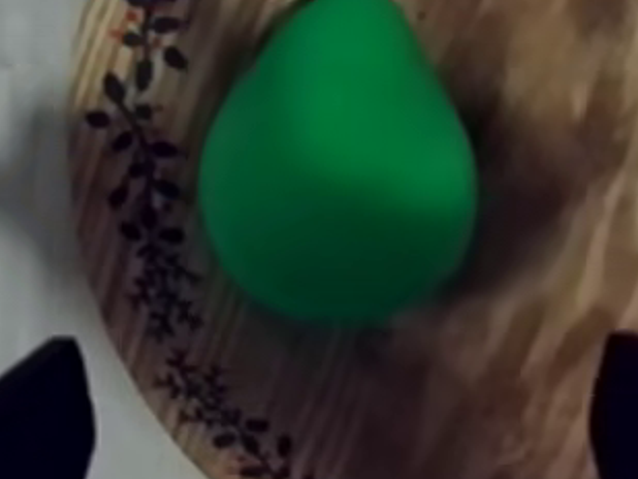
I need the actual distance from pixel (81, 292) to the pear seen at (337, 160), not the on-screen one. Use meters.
~0.115 m
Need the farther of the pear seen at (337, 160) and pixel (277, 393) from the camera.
pixel (277, 393)
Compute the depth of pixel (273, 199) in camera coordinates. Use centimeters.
~17.1 cm
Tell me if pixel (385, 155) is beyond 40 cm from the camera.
no
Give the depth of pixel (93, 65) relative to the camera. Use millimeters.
~213 mm
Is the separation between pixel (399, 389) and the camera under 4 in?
no
